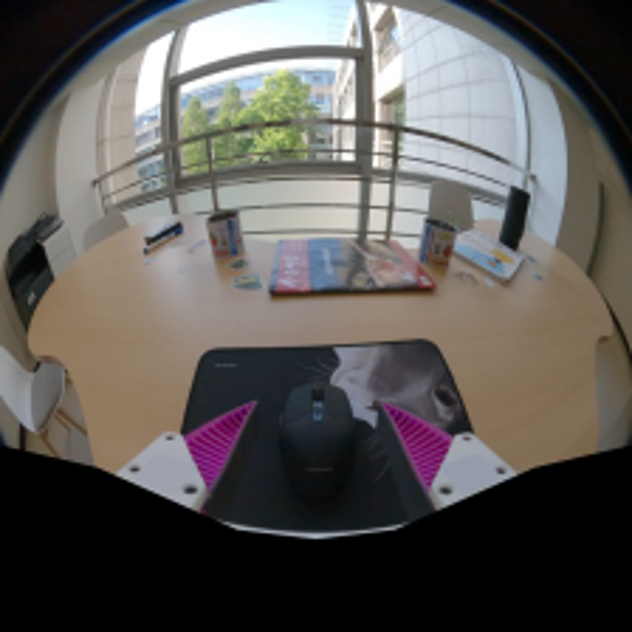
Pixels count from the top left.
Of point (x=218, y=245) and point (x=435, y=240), point (x=218, y=245) is lower.
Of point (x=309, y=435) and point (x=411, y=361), point (x=309, y=435) is higher.
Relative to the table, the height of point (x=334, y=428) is 41 mm.
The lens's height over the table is 221 mm.
